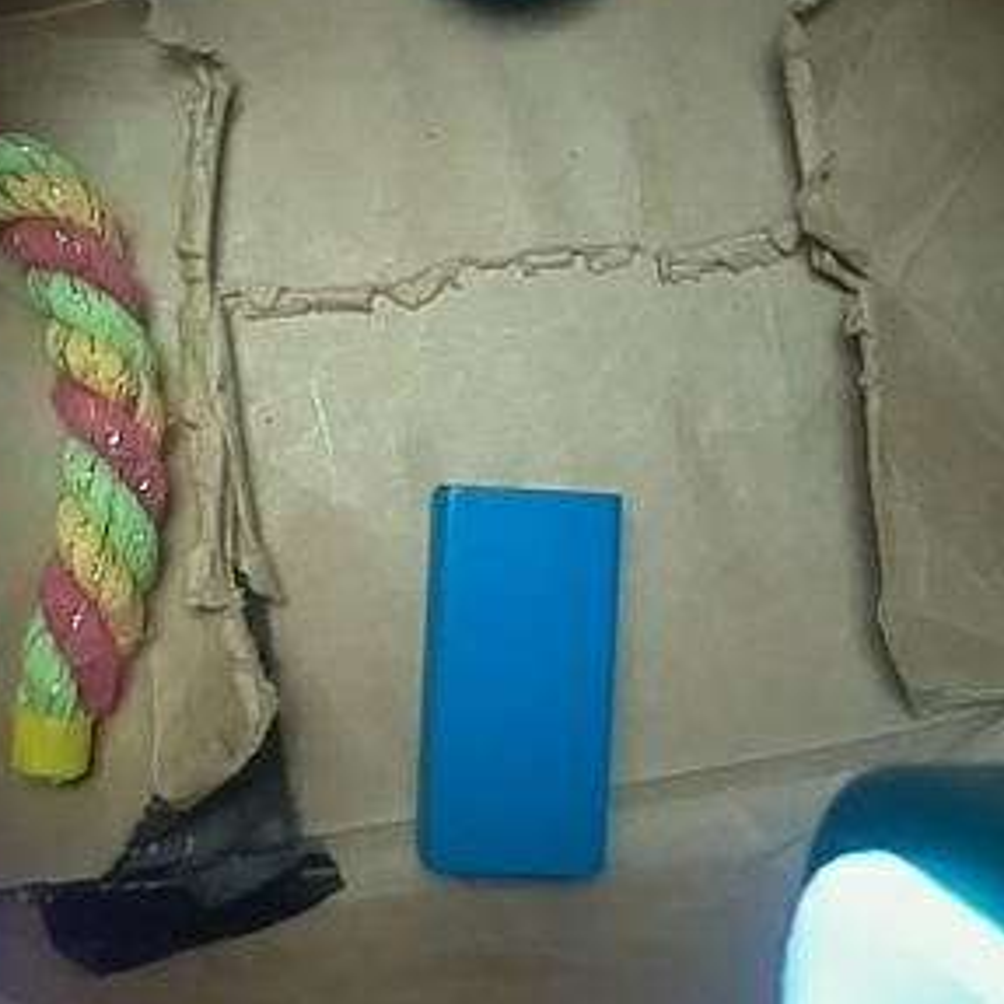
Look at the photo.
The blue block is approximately 0.029 m in width.
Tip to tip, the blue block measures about 0.059 m.
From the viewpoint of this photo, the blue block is 0.179 m away.
